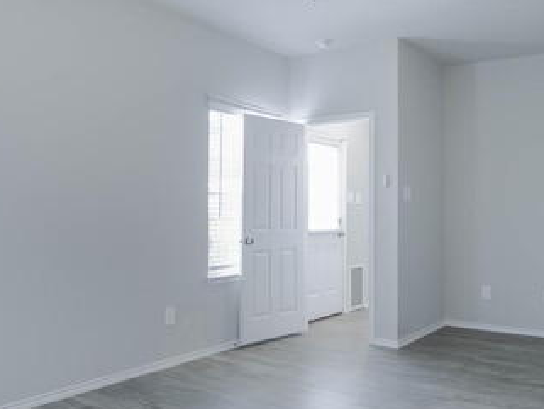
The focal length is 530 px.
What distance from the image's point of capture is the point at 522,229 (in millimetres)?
4810

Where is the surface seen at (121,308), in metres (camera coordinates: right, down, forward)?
(-1.01, 0.71, 3.90)

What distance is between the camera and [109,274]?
3826 mm

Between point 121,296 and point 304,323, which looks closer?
point 121,296

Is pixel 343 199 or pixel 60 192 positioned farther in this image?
pixel 343 199

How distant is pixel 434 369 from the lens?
385cm

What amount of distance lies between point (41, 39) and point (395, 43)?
8.80 ft

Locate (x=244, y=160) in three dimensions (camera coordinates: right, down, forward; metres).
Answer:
(-0.21, -0.38, 4.70)

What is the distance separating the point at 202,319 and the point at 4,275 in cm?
157

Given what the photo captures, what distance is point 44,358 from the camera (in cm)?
351

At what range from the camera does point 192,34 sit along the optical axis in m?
4.39

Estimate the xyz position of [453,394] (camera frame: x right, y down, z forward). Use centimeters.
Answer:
(117, 122, 331)

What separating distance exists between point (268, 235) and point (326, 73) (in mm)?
1615

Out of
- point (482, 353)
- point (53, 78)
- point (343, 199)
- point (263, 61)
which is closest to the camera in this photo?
point (53, 78)

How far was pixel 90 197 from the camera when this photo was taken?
3.72m

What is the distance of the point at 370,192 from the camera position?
15.2 feet

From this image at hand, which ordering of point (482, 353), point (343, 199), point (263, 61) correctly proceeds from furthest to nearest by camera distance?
point (343, 199), point (263, 61), point (482, 353)

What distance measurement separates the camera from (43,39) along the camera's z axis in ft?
11.5

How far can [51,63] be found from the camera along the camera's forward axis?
3538 mm

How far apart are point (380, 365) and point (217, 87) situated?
8.58 feet

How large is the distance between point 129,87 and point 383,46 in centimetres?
215

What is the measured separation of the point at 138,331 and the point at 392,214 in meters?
2.20

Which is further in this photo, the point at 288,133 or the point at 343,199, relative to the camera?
the point at 343,199
